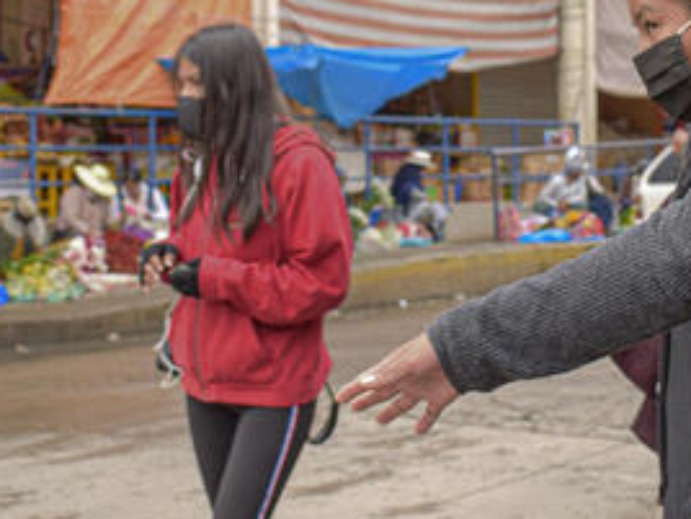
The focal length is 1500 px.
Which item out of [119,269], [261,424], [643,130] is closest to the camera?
[261,424]

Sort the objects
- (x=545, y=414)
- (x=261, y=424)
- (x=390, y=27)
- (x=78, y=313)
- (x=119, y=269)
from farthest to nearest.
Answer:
(x=390, y=27), (x=119, y=269), (x=78, y=313), (x=545, y=414), (x=261, y=424)

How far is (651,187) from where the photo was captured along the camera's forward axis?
17.4 meters

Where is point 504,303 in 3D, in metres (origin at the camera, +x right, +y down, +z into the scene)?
(0.21, 0.06, 1.93)

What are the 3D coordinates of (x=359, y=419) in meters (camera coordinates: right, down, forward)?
(0.08, 0.89, 8.42)

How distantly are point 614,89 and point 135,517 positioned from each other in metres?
18.6

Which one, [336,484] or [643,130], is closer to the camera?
[336,484]

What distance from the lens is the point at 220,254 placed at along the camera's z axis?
4143mm

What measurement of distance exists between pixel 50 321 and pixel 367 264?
4285mm

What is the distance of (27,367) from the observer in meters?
11.3

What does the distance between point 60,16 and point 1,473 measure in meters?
10.2

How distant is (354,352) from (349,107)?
23.1ft

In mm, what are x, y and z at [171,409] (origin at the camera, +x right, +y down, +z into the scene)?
(-1026, 883, 9067)

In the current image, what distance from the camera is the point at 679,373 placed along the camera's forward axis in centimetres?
246

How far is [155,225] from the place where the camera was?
54.5 feet

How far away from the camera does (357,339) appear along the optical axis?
1251cm

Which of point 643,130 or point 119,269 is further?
point 643,130

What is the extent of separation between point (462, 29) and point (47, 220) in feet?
25.8

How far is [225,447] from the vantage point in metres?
4.05

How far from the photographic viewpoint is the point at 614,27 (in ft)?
78.4

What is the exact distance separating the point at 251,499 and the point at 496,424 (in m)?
4.45

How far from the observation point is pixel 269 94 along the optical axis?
13.8 ft

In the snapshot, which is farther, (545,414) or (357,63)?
(357,63)
